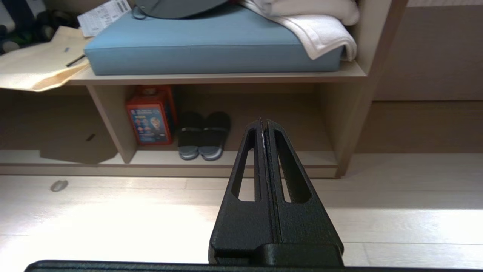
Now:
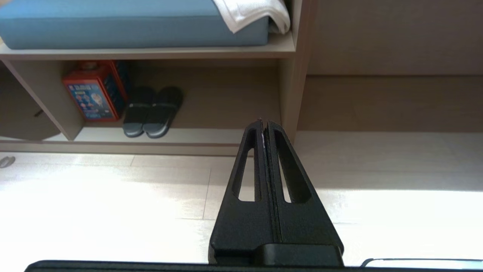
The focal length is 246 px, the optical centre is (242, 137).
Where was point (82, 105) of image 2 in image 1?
[139, 128]
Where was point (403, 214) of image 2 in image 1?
[471, 235]
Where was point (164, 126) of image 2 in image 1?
[219, 149]
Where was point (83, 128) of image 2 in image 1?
[137, 152]
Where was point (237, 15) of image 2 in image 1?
[319, 44]
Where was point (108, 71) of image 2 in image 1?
[166, 97]
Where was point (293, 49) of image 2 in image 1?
[364, 74]
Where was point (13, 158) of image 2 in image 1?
[65, 181]
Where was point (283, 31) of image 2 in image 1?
[351, 59]
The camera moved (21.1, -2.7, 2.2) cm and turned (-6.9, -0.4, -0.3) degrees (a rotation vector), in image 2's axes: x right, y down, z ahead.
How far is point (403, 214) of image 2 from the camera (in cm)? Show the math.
Match in image 1: (471, 235)
Lens distortion: small
Corrected for the turn = (471, 235) rotated by (6.9, 0.4, 0.3) degrees = (465, 204)
Disparity in x = 465 - 403 = 62 px
Pixels from centre = 465 - 242 = 223 px
Depth = (focal length × move right - pixels from centre × move ahead) / disparity = (246 × 21.1 - 223 × 2.2) / 62 = (5190.6 - 490.6) / 62 = 4700 / 62 = 75.8 cm
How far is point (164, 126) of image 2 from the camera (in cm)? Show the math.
Match in image 1: (219, 149)
Lens distortion: small
Corrected for the turn = (219, 149) rotated by (6.9, 0.4, 0.3) degrees = (221, 119)
Disparity in x = 221 - 164 = 57 px
Pixels from centre = 221 - 242 = -21 px
Depth = (focal length × move right - pixels from centre × move ahead) / disparity = (246 × 21.1 - (-21) × 2.2) / 57 = (5190.6 - (-46.2)) / 57 = 5236.8 / 57 = 91.9 cm
